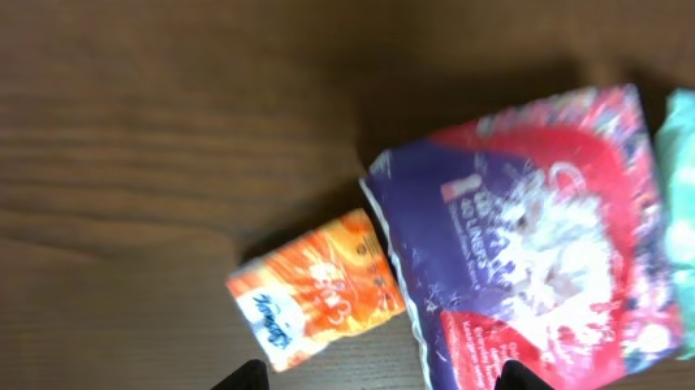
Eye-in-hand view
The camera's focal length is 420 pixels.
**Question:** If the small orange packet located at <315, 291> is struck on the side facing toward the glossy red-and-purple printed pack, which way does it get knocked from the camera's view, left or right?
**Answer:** left

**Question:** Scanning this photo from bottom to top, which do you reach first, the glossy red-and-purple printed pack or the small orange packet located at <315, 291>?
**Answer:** the small orange packet

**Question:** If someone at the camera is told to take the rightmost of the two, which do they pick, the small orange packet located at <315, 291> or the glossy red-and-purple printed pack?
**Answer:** the glossy red-and-purple printed pack

